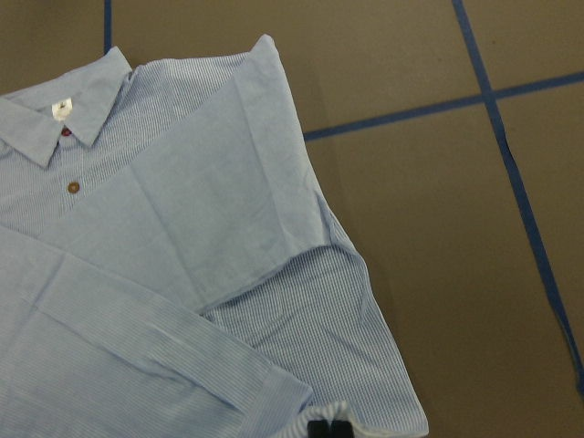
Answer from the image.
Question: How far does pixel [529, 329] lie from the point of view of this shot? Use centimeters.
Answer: I'd say 33.8 cm.

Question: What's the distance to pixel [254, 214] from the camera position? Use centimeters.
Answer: Depth: 39.3 cm.

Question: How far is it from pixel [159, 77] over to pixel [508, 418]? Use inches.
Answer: About 18.4 in apart.

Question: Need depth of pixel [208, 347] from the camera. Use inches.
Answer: 14.3 in.

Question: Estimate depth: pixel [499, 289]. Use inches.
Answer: Depth: 13.8 in.

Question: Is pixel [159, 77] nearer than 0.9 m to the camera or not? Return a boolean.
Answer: True

